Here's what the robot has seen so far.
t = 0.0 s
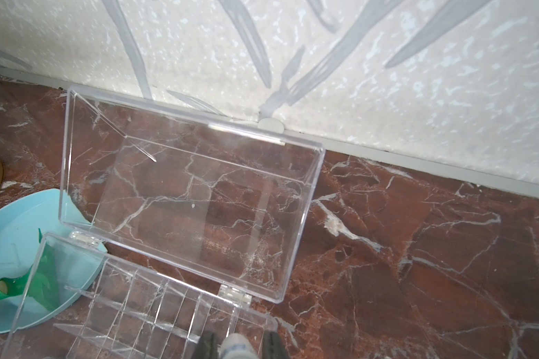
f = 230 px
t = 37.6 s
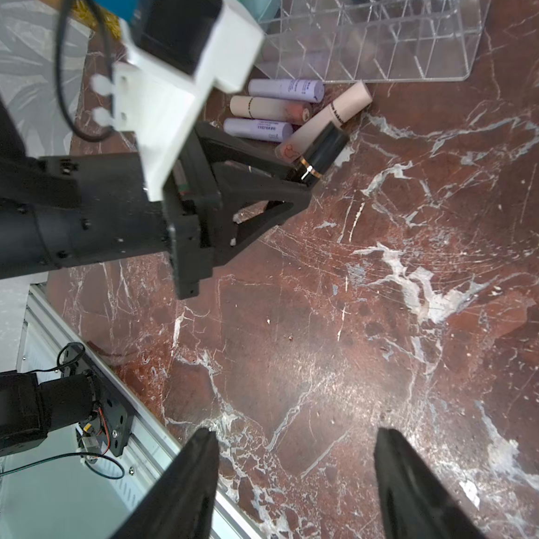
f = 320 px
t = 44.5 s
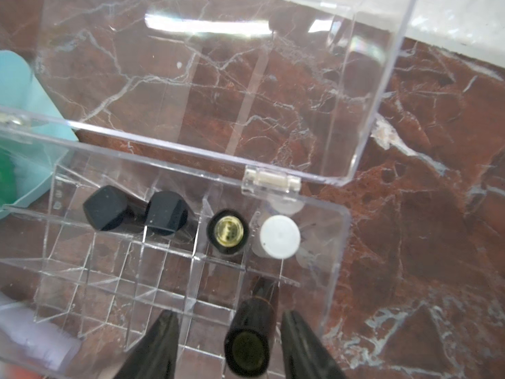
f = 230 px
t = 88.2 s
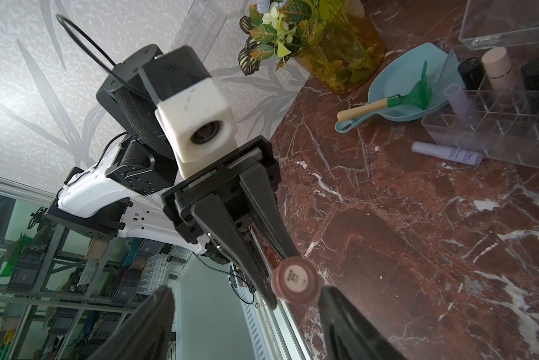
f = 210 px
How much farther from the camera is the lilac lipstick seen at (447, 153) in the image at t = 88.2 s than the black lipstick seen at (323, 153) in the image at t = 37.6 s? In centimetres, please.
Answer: 7.1
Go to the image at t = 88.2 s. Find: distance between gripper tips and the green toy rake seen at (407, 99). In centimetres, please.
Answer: 44.8
